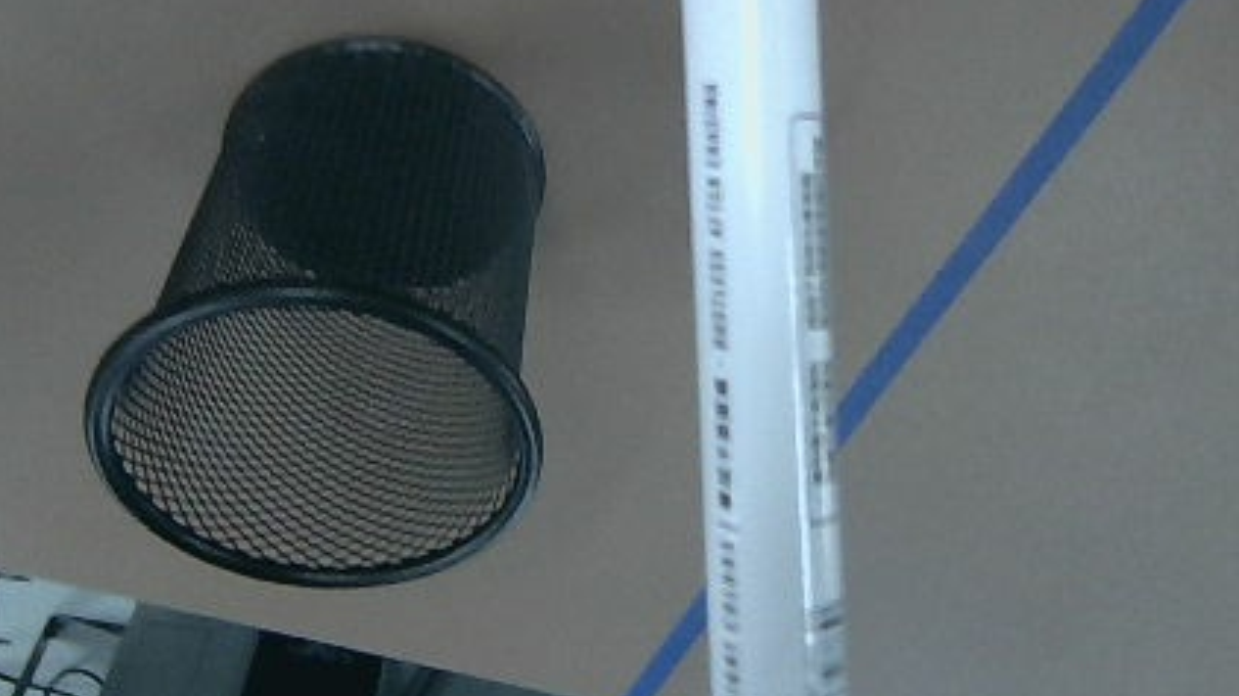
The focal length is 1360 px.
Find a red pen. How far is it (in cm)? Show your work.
Pixel: (756, 333)
Endpoints: (700, 362), (832, 356)
Span in the image = sqrt((832 - 700)^2 + (362 - 356)^2) = 132 px
Actual span ≈ 1.3 cm
Distance from the camera = focal length * actual span / span in the image = 1360 * 1.3 / 132 = 13.4 cm
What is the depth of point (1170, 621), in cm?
48.9
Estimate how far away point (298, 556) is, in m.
0.307
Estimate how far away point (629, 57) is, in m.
0.341
